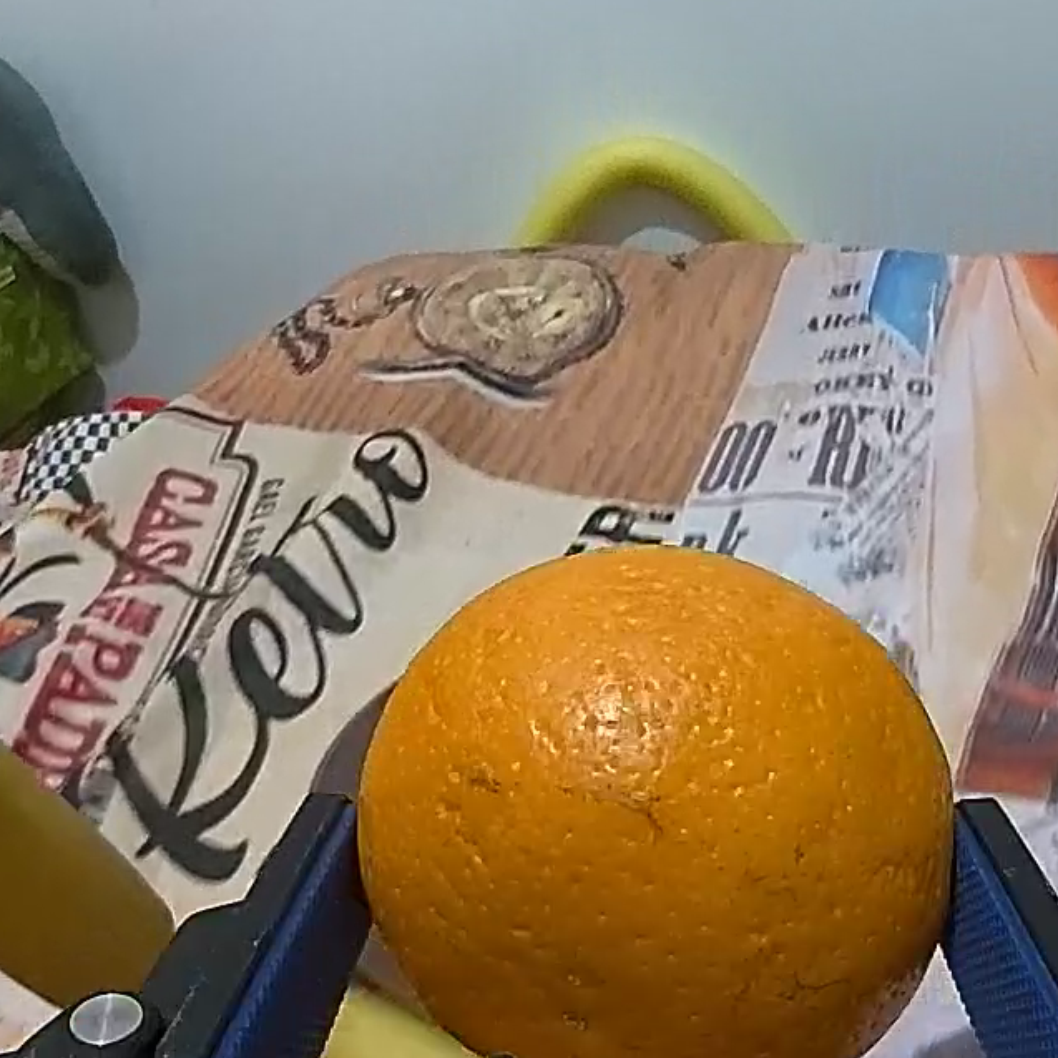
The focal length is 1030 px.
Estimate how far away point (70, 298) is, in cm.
152.5
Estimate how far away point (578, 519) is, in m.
0.497
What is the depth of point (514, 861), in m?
0.087
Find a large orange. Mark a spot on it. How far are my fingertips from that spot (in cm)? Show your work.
Where the fingertips would meet: pixel (652, 848), depth ~ 12.9 cm
Large orange: pixel (651, 794), depth ~ 8.5 cm
Ahead = object depth - fingertip depth = 8.5 - 12.9 = -4.4 cm
Right of the fingertips ~ 0.0 cm
Down from the fingertips ~ -1.7 cm
Distance = sqrt(ahead**2 + right**2 + down**2) = sqrt((-4.4)**2 + 0.0**2 + (-1.7)**2) = 4.7 cm
